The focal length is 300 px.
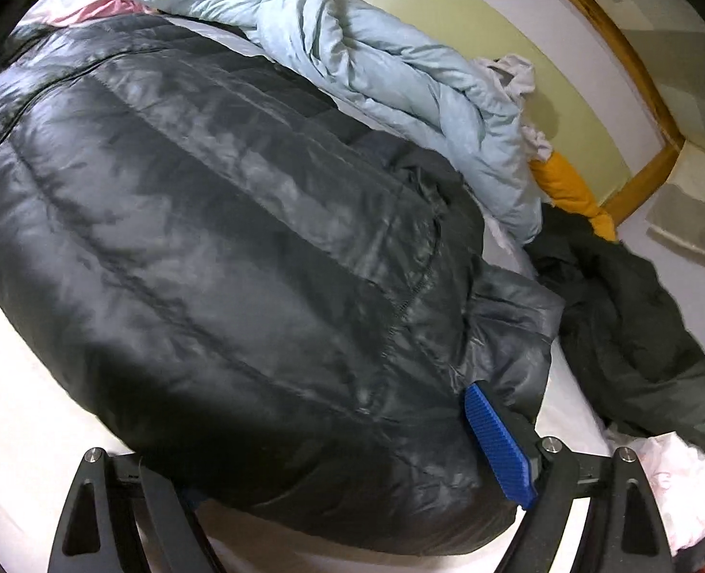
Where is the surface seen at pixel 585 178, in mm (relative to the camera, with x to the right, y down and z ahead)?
(908, -439, 834)

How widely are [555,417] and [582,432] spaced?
9.9cm

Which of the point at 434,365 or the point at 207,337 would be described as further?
the point at 434,365

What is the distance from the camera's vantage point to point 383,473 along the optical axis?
0.240ft

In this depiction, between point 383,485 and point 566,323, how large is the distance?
481mm

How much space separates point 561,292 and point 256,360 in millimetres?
517

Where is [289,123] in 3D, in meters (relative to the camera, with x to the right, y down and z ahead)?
(-0.027, -0.070, 0.112)

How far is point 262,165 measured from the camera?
9.3cm

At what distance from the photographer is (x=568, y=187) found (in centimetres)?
71.4

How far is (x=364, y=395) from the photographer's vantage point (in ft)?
0.271

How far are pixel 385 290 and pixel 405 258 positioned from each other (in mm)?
19

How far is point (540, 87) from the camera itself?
692 millimetres

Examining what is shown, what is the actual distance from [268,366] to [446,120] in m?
0.682

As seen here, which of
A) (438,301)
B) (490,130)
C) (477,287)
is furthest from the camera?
(490,130)

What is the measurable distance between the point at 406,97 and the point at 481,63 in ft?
1.280

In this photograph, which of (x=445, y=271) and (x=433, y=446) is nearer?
(x=433, y=446)

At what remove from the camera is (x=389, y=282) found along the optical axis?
10.7 centimetres

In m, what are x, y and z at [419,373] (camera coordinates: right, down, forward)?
(0.023, 0.030, 0.097)

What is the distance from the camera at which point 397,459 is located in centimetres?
7.6

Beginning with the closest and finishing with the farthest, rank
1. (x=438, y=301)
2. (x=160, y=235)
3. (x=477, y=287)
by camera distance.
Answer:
(x=160, y=235)
(x=438, y=301)
(x=477, y=287)

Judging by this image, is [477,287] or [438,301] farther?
[477,287]

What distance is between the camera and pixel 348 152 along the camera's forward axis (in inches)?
4.98

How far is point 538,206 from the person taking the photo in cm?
66.6
